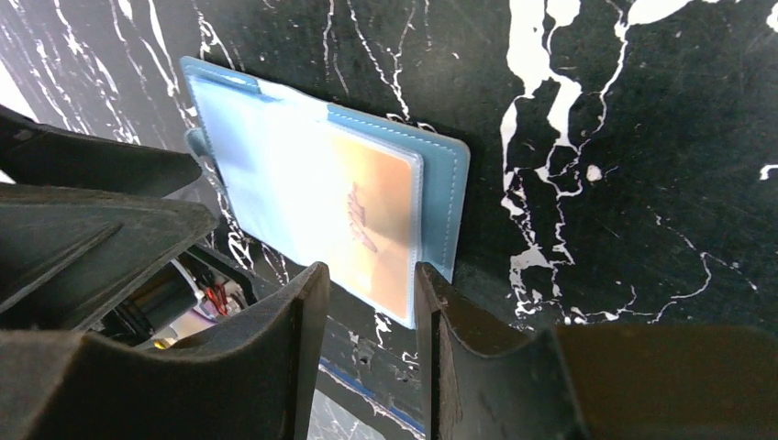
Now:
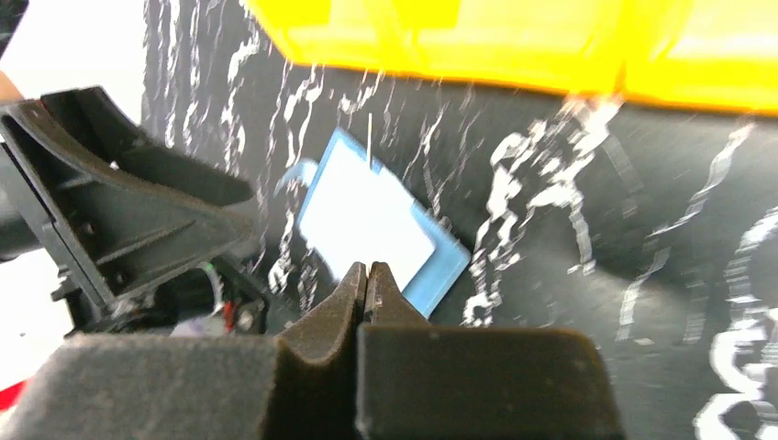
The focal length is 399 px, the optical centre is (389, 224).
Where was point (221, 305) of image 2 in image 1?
[201, 293]
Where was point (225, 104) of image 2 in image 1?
[60, 25]
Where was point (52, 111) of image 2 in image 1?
out of view
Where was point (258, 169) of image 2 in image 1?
[145, 113]
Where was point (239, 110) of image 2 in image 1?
[79, 28]
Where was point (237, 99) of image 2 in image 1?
[66, 13]
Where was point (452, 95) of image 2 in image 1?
out of view
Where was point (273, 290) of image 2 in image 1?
[243, 265]
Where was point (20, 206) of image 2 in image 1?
out of view
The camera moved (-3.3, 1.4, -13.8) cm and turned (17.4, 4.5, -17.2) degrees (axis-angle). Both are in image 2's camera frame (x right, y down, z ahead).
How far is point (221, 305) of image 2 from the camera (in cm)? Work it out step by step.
Match in image 1: (201, 293)
Lens distortion: small
Corrected for the turn = (201, 293) rotated by (-17.4, -4.5, 17.2) degrees = (110, 358)
Parallax in x = 110 - 221 = -111 px
Pixels from centre = 110 - 389 = -279 px
Depth = (focal length · move right - pixels from centre · move ahead) / parallax = (399 · (-3.3) - (-279) · (-13.8)) / (-111) = (-1316.7 - 3850.2) / (-111) = -5166.9 / (-111) = 46.5 cm
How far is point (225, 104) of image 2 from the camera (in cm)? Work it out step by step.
Match in image 1: (60, 25)
Lens distortion: small
Corrected for the turn = (60, 25) rotated by (-17.4, -4.5, 17.2) degrees = (105, 68)
Parallax in x = 105 - 225 = -120 px
Pixels from centre = 105 - 389 = -284 px
Depth = (focal length · move right - pixels from centre · move ahead) / parallax = (399 · (-3.3) - (-284) · (-13.8)) / (-120) = (-1316.7 - 3919.2) / (-120) = -5235.9 / (-120) = 43.6 cm
